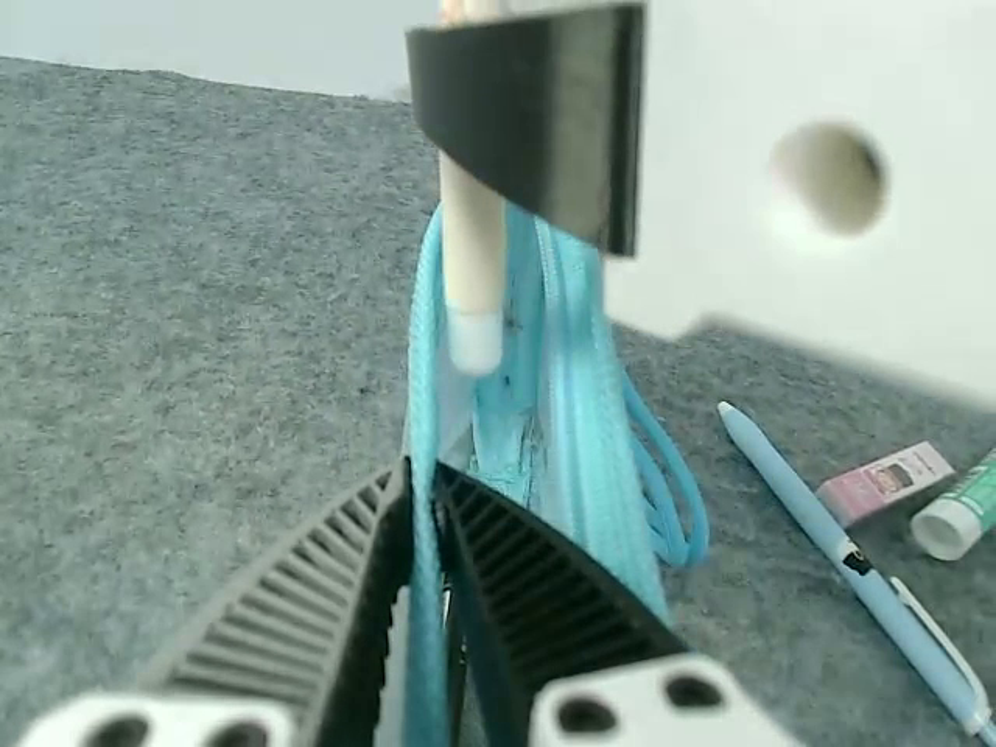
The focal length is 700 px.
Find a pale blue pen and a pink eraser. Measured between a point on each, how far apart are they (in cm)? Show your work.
Pale blue pen: pixel (918, 637), depth ≈ 26.9 cm
Pink eraser: pixel (862, 490), depth ≈ 31.9 cm
Difference in the image plane ≈ 4.9 cm
Depth difference = 31.9 - 26.9 = 5.0 cm
Total distance = sqrt(difference in the image plane^2 + depth difference^2) = sqrt(4.9^2 + 5.0^2) = 7.0 cm
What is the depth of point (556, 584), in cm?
10.0
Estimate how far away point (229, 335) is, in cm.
38.7
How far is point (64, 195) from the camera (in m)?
0.443
